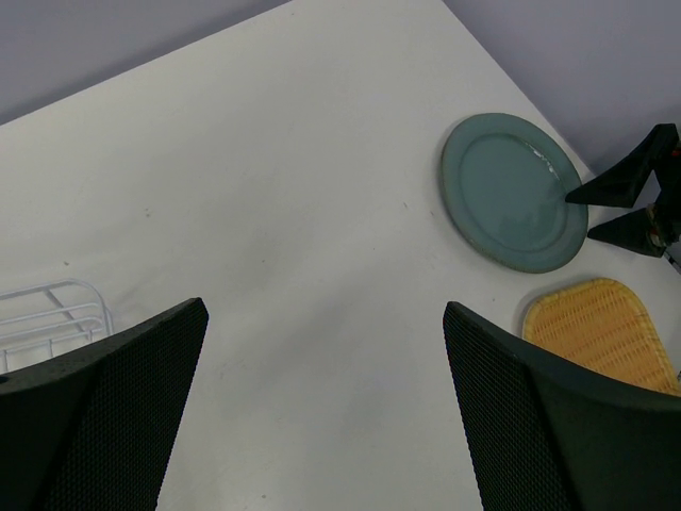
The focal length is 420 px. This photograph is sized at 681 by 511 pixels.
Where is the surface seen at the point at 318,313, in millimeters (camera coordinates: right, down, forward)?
(-20, 56, 420)

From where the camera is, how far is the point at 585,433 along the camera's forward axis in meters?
0.06

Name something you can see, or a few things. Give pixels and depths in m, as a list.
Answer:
- orange-yellow woven plate (607, 330): 0.510 m

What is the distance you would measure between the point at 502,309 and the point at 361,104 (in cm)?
29.8

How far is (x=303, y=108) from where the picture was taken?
48.5 cm

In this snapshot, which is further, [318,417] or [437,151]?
[437,151]

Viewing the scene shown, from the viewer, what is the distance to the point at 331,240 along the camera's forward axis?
1.467ft

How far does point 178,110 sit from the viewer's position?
1.439 ft

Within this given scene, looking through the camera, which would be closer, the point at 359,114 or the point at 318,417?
the point at 318,417

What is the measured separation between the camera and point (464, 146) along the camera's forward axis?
0.52 m

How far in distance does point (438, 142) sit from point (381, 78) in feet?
0.36

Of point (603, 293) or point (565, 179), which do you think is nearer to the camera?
point (603, 293)

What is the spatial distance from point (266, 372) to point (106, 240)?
0.19 meters

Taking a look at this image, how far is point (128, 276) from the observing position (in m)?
0.38

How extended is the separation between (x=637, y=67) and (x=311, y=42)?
0.41 meters

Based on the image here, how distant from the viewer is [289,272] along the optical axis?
42.4 cm

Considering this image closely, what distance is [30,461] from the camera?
0.07m

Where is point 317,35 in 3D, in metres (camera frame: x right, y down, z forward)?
(-0.027, -0.280, 0.522)
